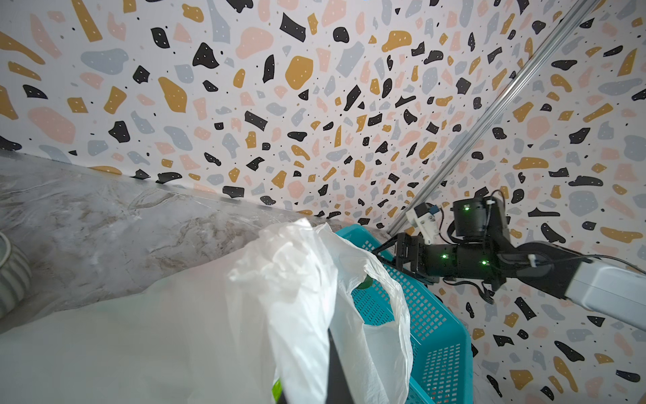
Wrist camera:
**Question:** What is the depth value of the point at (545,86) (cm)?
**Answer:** 64.2 centimetres

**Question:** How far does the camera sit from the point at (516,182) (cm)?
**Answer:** 67.4 centimetres

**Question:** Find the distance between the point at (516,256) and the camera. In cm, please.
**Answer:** 31.9 centimetres

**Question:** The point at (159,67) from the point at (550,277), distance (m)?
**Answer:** 0.679 metres

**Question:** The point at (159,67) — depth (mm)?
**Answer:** 404 millimetres

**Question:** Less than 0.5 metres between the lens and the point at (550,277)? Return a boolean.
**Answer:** true

